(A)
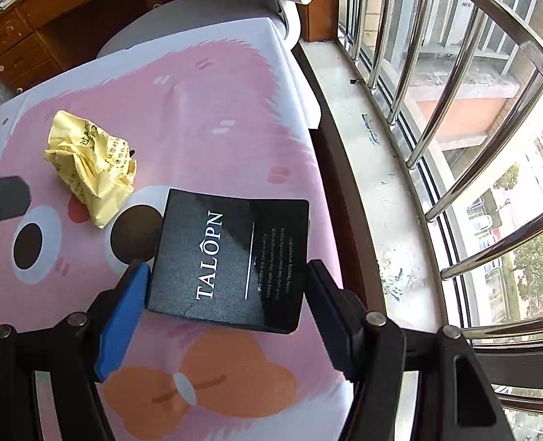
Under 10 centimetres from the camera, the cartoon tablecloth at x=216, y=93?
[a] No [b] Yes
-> [a] No
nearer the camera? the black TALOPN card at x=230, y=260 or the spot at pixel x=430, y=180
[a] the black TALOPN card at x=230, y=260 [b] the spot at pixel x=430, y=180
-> [a] the black TALOPN card at x=230, y=260
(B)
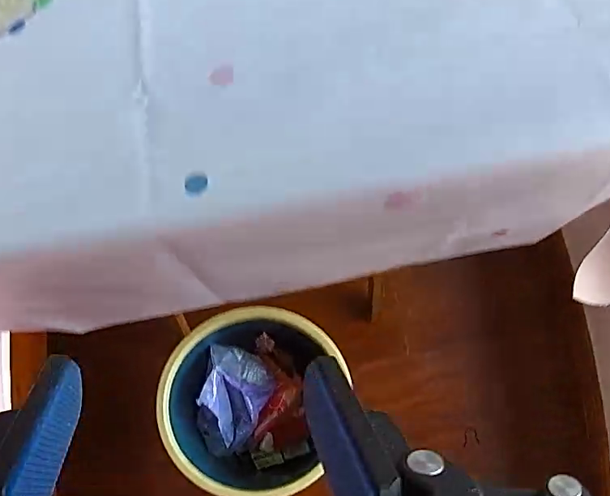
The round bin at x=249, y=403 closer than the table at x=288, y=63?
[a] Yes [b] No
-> [b] No
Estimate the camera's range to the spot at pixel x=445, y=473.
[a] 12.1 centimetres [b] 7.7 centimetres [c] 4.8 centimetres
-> [b] 7.7 centimetres
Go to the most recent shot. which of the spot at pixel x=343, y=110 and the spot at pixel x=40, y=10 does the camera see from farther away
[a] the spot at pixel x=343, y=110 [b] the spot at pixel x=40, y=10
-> [b] the spot at pixel x=40, y=10
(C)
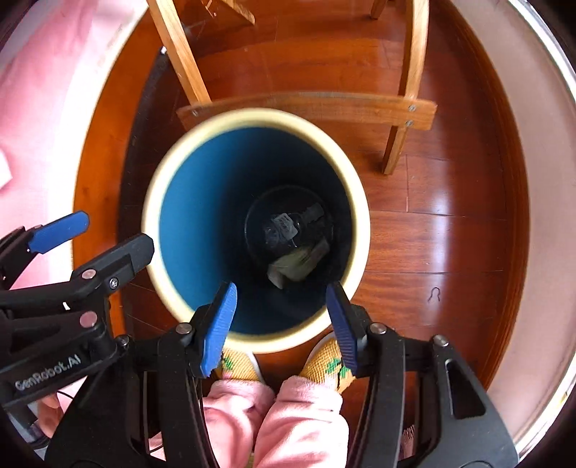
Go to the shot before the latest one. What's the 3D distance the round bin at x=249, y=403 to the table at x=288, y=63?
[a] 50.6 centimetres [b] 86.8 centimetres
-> [a] 50.6 centimetres
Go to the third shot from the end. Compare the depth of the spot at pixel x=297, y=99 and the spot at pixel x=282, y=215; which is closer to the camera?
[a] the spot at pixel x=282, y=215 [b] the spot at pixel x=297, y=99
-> [a] the spot at pixel x=282, y=215
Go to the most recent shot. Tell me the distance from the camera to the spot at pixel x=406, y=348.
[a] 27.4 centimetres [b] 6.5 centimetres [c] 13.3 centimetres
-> [b] 6.5 centimetres
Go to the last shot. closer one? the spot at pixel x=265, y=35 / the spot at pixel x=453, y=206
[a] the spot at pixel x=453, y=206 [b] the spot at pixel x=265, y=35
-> [a] the spot at pixel x=453, y=206
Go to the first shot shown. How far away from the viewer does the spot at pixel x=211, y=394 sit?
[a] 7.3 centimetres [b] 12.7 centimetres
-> [b] 12.7 centimetres
